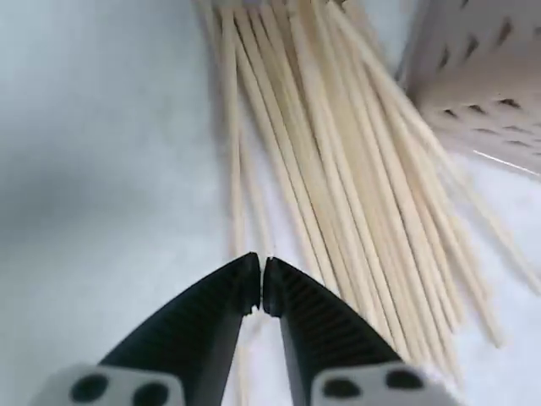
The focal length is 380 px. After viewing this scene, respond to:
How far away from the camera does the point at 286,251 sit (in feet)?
0.61

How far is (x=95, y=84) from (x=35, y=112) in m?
0.03

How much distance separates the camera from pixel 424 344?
20.7 centimetres

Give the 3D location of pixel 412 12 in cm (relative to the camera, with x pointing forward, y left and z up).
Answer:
(17.6, -6.2, 8.8)

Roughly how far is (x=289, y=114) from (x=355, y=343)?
11.2cm

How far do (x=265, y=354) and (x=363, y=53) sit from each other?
0.15m

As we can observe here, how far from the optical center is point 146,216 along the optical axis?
0.568 ft

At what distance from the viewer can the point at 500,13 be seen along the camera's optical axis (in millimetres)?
127

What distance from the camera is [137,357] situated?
3.24 inches

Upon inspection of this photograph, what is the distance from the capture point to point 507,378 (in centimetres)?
22.3

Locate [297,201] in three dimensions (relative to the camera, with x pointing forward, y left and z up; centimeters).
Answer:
(18.2, -0.9, 0.1)

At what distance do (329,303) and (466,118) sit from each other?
9.6cm

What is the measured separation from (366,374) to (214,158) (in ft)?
0.40

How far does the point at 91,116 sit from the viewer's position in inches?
6.40

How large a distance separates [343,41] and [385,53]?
22mm

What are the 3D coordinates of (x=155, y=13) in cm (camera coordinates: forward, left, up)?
(16.0, 5.1, 7.9)

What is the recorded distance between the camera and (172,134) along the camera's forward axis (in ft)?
0.56

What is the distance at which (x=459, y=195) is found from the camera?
194mm
